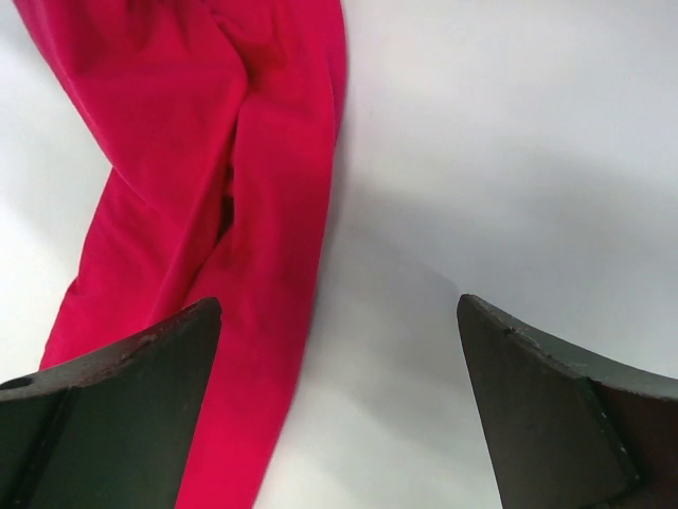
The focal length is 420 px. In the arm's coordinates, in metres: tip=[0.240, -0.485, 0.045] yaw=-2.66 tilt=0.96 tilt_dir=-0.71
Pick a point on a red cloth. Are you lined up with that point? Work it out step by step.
Red cloth: pixel (210, 100)
Going straight down, the gripper lands at: (367, 299)
Error right in the image ≈ -0.063 m
Error up in the image ≈ 0.086 m
Image right, in the arm's axes = (cos(yaw), sin(yaw)) = (cos(-2.66), sin(-2.66)) = (-0.886, -0.463)
Image up, in the arm's axes = (-sin(yaw), cos(yaw)) = (0.463, -0.886)
Move = error right × image right + error up × image up = -0.063 × (-0.886, -0.463) + 0.086 × (0.463, -0.886) = (0.096, -0.047) m
Target = tip + move = (0.240, -0.485) + (0.096, -0.047) = (0.336, -0.532) m
Distance to move = √(0.096² + (-0.047)²) = 0.107 m
Lined up (within 0.02 m)? 0.107 ≥ 0.02, so no
